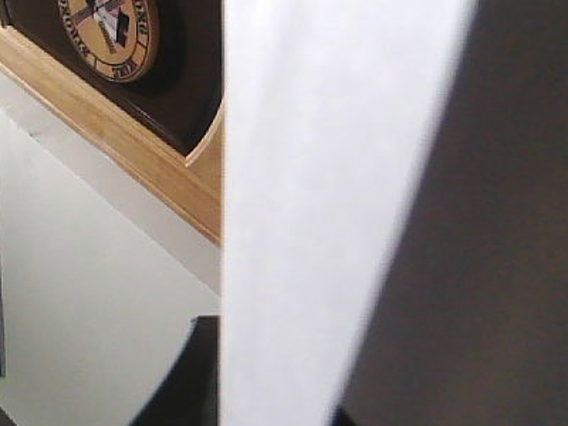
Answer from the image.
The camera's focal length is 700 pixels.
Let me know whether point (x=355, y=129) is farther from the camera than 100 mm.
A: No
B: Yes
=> A
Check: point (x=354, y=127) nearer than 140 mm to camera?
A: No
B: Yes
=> B
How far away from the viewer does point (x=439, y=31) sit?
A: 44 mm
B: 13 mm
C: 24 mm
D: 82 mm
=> D
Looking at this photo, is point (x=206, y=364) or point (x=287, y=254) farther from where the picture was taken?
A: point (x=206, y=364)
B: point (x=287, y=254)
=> A
